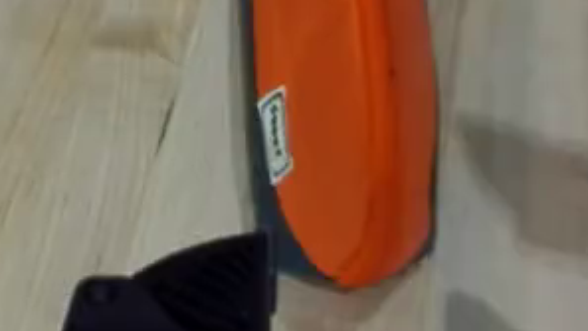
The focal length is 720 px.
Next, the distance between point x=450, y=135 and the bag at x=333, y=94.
roughly 11.3 centimetres

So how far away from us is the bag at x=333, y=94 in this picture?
roughly 26.7 centimetres

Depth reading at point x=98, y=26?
roughly 36.2 centimetres

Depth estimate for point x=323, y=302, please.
roughly 32.1 centimetres

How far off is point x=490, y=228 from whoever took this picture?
roughly 34.4 centimetres

